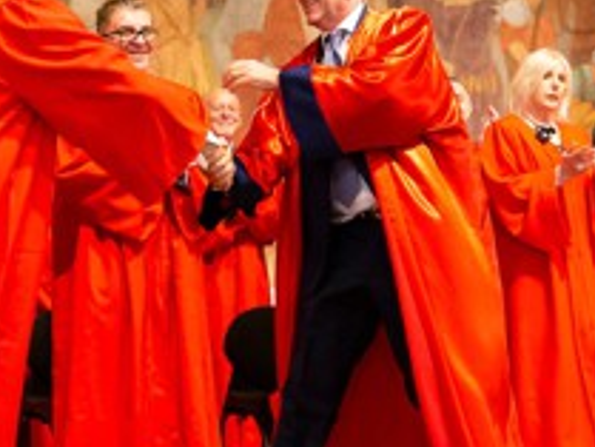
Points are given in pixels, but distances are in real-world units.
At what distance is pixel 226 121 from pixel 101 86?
3.11 meters

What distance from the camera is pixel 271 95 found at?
5210 mm

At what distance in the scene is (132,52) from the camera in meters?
6.36

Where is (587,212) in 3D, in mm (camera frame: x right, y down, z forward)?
(1312, -56, 7665)

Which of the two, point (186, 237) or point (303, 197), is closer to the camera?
point (303, 197)

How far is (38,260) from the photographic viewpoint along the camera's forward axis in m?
4.79

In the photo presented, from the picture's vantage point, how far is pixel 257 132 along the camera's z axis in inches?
208

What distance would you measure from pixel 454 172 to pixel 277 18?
251 inches

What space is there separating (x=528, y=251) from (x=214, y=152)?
232 cm

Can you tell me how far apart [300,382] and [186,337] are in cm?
160

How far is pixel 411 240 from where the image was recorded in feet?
16.3

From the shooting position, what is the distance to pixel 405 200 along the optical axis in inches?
197

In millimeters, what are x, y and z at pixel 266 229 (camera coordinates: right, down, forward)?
(-161, 29, 8344)

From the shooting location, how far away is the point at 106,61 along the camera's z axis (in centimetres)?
470

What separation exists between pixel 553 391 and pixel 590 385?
6.9 inches

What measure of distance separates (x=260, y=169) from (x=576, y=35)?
307 inches

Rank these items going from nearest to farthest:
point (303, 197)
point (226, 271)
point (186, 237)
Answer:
point (303, 197) → point (186, 237) → point (226, 271)

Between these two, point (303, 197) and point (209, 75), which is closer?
point (303, 197)

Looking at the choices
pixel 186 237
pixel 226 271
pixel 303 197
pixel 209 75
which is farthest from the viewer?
pixel 209 75

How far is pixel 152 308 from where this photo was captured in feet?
21.3

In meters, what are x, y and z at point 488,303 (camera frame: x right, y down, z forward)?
(0.57, 0.24, 5.05)

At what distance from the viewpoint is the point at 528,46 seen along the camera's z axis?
40.7ft
